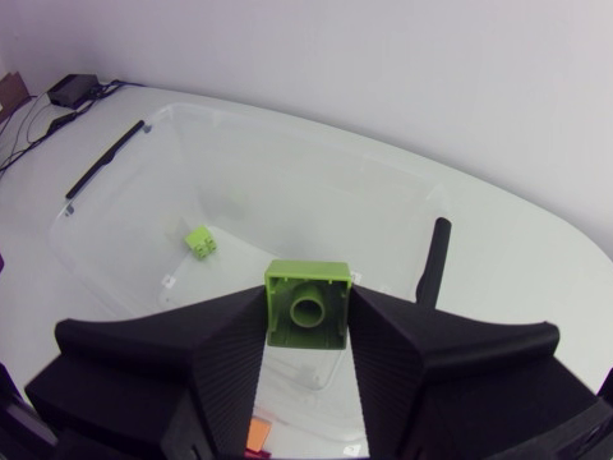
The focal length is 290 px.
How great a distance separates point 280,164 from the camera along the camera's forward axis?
0.25m

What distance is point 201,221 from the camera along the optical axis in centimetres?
36.6

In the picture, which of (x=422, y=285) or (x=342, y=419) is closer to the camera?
(x=422, y=285)

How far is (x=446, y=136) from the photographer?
0.43 metres

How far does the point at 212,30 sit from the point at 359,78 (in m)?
0.30

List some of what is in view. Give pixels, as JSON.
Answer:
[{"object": "clear container", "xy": [296, 141]}]

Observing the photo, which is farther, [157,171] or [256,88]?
[256,88]

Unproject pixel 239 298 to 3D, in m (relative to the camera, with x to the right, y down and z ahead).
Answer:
(-0.020, 0.020, 0.082)

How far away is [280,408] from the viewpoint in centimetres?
26.4

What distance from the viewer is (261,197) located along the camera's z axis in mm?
293

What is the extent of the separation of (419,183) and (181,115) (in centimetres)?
22.8

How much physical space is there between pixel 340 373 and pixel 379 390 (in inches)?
9.93

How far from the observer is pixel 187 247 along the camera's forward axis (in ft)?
1.17

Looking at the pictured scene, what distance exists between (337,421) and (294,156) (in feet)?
0.87

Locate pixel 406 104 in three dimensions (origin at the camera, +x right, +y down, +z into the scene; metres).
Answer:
(0.164, -0.205, 0.425)

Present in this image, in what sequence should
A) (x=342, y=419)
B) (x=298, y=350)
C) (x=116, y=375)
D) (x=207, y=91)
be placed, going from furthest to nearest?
1. (x=207, y=91)
2. (x=298, y=350)
3. (x=342, y=419)
4. (x=116, y=375)

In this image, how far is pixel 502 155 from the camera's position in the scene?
405 mm

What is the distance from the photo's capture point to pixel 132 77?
2.072ft
